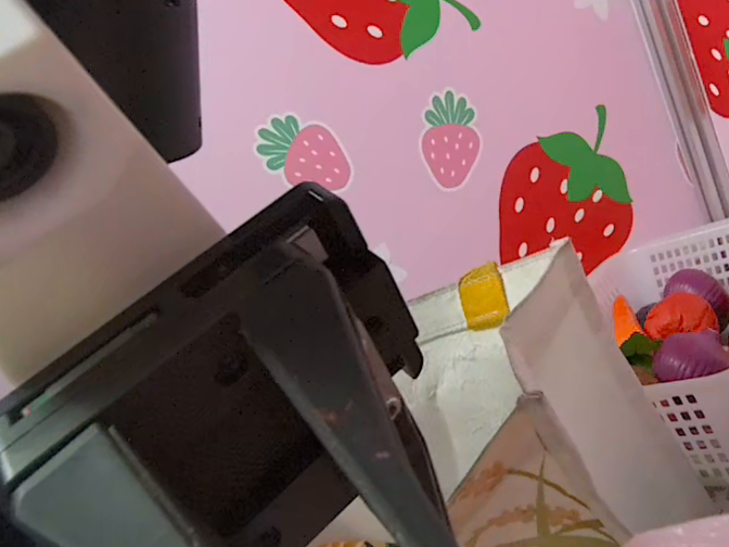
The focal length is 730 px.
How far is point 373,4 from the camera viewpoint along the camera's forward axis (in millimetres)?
759

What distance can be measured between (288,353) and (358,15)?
66.0 cm

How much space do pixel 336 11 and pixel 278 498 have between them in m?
0.645

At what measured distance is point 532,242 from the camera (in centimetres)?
80.5

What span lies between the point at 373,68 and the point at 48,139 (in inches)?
26.16

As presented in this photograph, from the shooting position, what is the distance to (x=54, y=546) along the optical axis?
144mm

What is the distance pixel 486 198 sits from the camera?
795 mm

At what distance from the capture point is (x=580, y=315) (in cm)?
41.0

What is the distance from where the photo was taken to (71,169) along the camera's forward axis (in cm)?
13.6

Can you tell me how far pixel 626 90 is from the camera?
2.626ft

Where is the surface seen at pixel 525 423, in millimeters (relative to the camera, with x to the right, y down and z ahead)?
(73, 62, 316)

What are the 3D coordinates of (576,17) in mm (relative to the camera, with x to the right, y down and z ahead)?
(243, -272, 785)

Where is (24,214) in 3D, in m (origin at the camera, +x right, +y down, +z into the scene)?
(-0.053, -0.010, 0.136)

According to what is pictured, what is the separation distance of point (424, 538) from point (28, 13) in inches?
3.86

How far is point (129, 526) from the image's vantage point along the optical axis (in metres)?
0.141

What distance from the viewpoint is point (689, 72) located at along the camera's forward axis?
2.546ft
